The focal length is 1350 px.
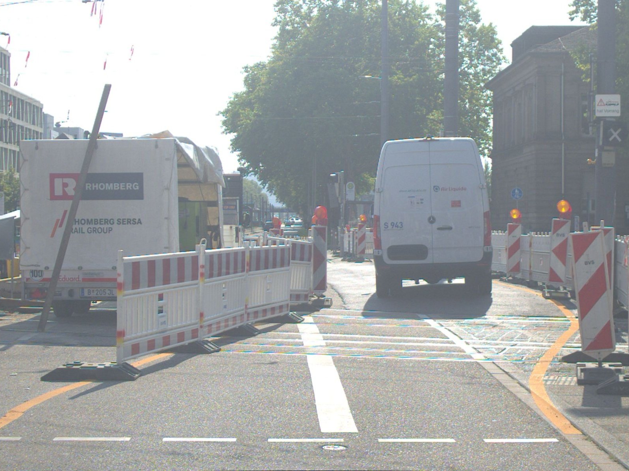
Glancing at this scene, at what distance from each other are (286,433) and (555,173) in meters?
60.3

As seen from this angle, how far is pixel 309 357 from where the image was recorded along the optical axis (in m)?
13.7

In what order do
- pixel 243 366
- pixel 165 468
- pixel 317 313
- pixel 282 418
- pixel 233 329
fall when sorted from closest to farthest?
pixel 165 468
pixel 282 418
pixel 243 366
pixel 233 329
pixel 317 313

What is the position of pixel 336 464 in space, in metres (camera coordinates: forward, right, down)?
(8.04, 0.13, 1.36)

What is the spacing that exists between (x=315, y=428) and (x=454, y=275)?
1379 centimetres

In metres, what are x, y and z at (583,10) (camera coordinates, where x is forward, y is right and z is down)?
(65.80, 13.14, -10.94)

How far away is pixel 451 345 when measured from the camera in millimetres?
14582

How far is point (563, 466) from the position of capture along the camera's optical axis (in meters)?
8.02

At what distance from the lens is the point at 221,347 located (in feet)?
45.7

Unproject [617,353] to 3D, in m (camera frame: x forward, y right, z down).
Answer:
(11.76, 2.64, 1.03)

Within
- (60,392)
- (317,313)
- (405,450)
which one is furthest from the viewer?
(317,313)

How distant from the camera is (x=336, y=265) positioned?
2152cm

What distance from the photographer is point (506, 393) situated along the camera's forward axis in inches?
437

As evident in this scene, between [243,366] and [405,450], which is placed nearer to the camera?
[405,450]

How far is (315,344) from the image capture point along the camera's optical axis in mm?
15032

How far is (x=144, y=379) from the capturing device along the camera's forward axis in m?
11.7

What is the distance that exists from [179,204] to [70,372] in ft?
16.9

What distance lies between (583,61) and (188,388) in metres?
59.3

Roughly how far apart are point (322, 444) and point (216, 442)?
0.69 m

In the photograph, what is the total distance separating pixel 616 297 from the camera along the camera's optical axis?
1164 cm

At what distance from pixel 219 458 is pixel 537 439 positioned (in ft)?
7.47

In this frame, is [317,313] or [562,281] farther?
[562,281]

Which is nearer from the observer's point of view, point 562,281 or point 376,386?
point 376,386
